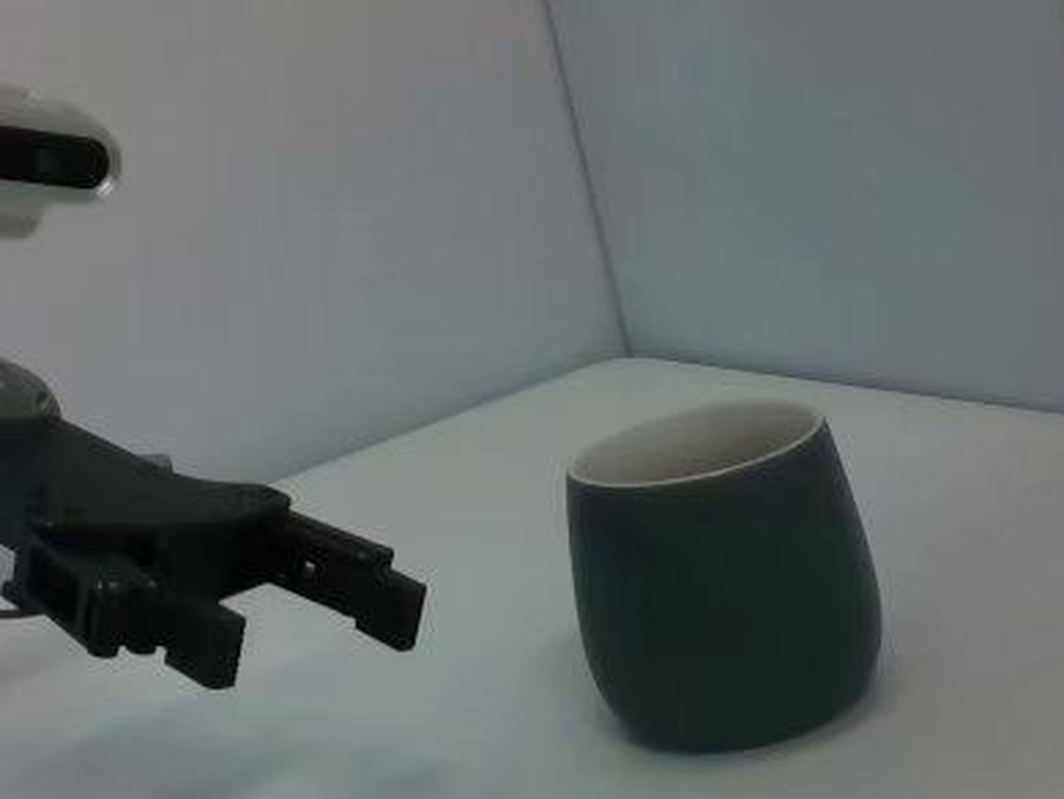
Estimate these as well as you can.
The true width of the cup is 0.09 meters.
